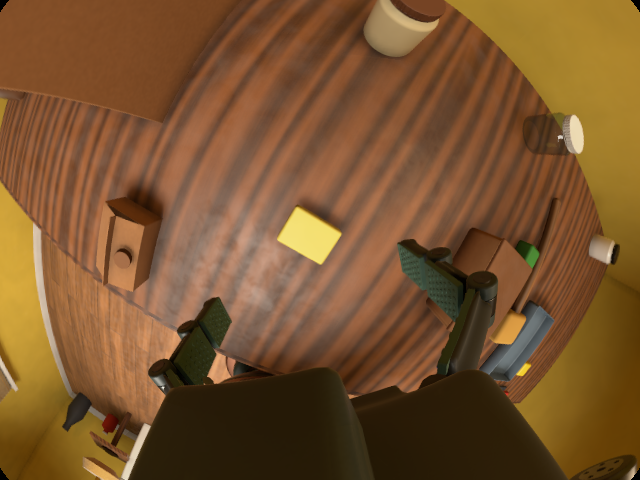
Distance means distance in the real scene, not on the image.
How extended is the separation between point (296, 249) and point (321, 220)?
5.7cm

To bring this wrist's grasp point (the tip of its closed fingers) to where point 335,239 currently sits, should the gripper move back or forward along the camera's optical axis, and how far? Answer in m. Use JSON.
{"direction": "forward", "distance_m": 0.182}

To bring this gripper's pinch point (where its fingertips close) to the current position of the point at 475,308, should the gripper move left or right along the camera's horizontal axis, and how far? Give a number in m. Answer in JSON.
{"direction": "right", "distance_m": 0.069}

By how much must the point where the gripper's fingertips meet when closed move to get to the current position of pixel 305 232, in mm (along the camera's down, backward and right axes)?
(-44, -175, -14)

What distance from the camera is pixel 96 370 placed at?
1331 mm

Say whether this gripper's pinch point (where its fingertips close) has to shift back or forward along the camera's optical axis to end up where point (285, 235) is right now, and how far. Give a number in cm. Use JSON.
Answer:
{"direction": "forward", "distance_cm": 17.4}

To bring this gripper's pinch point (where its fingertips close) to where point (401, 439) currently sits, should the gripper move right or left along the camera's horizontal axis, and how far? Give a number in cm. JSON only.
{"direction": "right", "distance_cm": 2.2}

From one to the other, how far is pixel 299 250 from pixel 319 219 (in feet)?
0.18

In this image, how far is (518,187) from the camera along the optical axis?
1.243 feet

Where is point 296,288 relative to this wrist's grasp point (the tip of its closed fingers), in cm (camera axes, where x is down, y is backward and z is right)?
(4.9, -22.6, -3.3)

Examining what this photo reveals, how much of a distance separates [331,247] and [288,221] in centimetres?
7.5

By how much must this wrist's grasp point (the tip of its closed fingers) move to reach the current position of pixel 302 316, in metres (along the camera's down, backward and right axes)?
(0.105, -0.243, -0.024)

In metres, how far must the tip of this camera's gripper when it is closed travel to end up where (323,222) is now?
0.18

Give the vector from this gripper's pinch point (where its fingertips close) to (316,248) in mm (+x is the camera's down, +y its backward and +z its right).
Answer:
(-21, -183, 2)

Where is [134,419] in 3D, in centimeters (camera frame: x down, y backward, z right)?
(208.2, -156.3, -215.2)

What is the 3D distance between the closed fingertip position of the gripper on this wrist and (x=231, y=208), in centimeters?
23.7

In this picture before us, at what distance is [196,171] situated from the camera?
32.7cm

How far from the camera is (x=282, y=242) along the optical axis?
34.6 cm

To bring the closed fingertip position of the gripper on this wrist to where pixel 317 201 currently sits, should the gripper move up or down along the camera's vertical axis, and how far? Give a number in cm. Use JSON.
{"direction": "up", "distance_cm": 9.2}

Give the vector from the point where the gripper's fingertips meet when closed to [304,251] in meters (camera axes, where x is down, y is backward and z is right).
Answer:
(-0.016, -0.183, -0.016)
